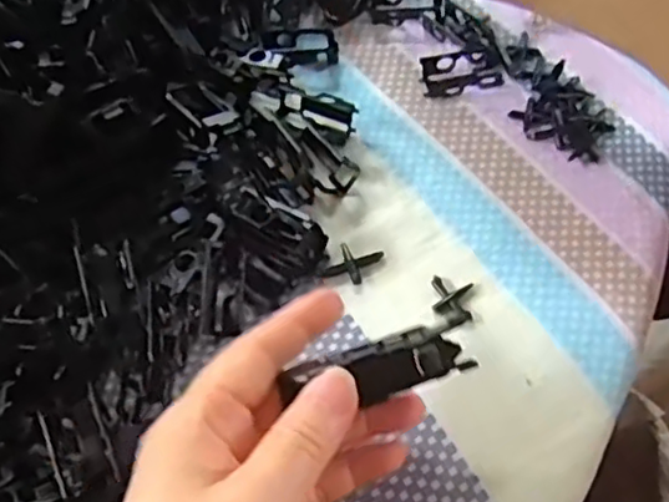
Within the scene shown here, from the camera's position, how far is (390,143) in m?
0.357

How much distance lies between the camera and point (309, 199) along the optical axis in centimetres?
34.5

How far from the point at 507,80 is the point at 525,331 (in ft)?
0.454

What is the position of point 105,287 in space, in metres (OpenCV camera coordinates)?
(-0.089, 0.014, 0.310)

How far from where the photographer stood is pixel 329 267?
1.065ft

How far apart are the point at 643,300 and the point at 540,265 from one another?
4.5cm

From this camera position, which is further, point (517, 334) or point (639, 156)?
point (639, 156)

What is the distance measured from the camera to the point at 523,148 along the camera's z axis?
34.8 cm

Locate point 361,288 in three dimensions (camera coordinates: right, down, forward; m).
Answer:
(0.012, 0.016, 0.321)

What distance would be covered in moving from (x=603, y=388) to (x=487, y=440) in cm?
5.1

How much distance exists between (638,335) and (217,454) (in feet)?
0.566

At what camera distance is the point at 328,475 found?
0.267 m

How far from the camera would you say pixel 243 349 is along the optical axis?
0.252 m

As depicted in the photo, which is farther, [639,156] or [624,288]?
[639,156]

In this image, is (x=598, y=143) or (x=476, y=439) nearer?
(x=476, y=439)

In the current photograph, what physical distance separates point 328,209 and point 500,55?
123 mm

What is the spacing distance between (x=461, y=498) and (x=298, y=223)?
4.91 inches

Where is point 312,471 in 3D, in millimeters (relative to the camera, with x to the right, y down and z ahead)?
(-6, 64, 226)

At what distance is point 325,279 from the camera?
323 millimetres

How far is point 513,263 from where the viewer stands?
317 mm

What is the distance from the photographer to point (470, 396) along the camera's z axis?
28.9cm
